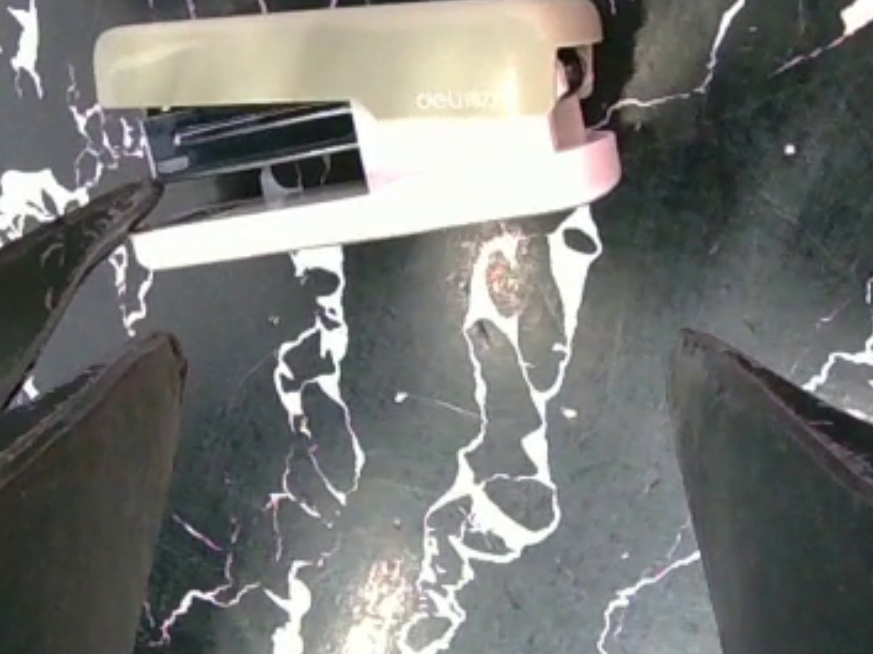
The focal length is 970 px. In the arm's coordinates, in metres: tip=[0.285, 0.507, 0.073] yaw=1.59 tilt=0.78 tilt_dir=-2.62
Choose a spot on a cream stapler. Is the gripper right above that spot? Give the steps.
Cream stapler: at (454, 136)
Where the gripper would land: (547, 278)
Gap right in the image ≈ -0.007 m
Gap up in the image ≈ 0.032 m
Image right, in the arm's axes = (cos(yaw), sin(yaw)) = (cos(1.59), sin(1.59)) = (-0.019, 1.000)
Image up, in the arm's axes = (-sin(yaw), cos(yaw)) = (-1.000, -0.019)
Move = gap right · image right + gap up · image up = -0.007 · (-0.019, 1.000) + 0.032 · (-1.000, -0.019) = (-0.032, -0.008) m
New position = tip + move = (0.285, 0.507) + (-0.032, -0.008) = (0.253, 0.499) m
Distance to move = √((-0.032)² + (-0.008)²) = 0.033 m
Lined up (within 0.02 m)? 0.033 ≥ 0.02, so no
